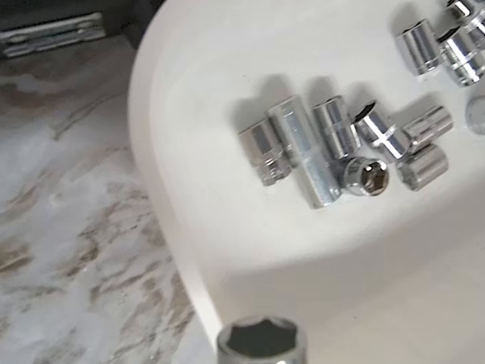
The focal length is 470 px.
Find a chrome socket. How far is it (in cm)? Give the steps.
Pixel: (336, 127)
Endpoints: (325, 101), (348, 156)
Span in the image = sqrt((348 - 325)^2 + (156 - 101)^2) = 60 px
Real span ≈ 2.6 cm
Depth = focal length * real span / span in the image = 470 * 2.6 / 60 = 20.4 cm
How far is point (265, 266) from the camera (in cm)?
21.5
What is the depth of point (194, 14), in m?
0.155
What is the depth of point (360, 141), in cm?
22.3
